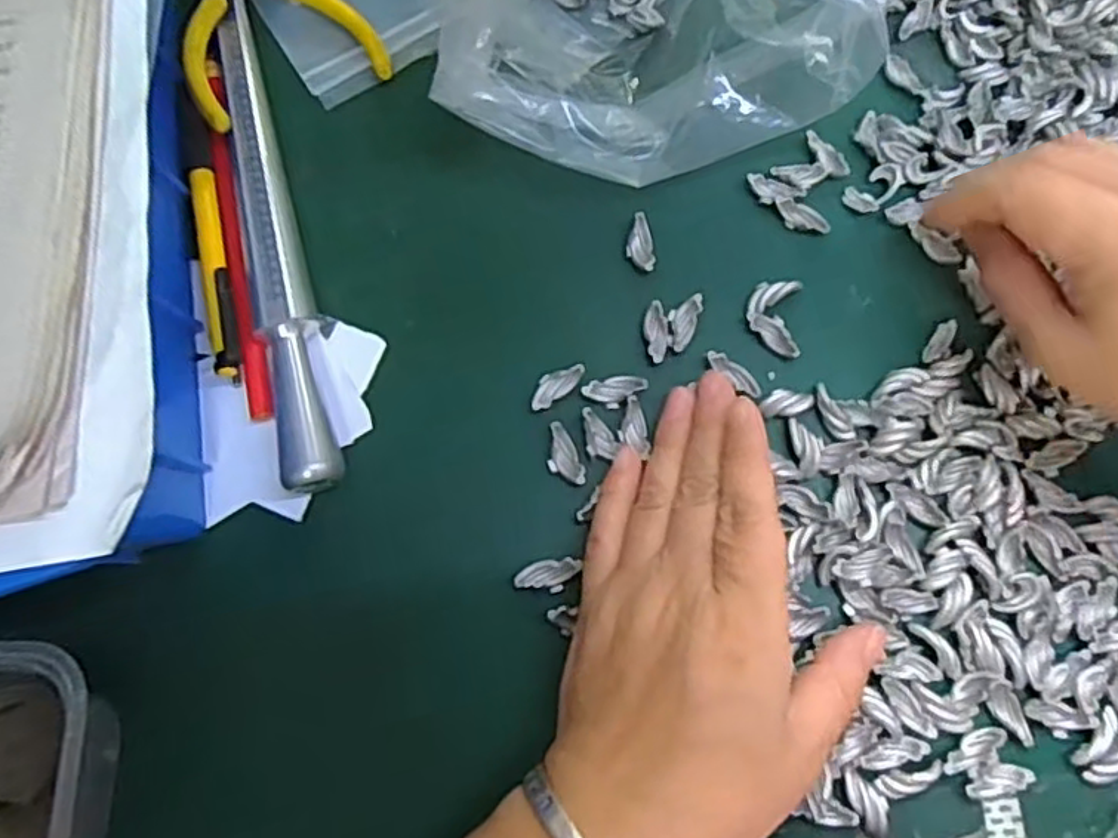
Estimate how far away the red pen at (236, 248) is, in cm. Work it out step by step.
Opposite edges: (212, 64), (267, 421)
True size across the view ≈ 14.3 cm
Size in pixels = sqrt((267 - 212)^2 + (421 - 64)^2) = 361 px
Focal length ≈ 840 px
Distance from the camera = focal length * true size / size in pixels = 840 * 14.3 / 361 = 33.3 cm
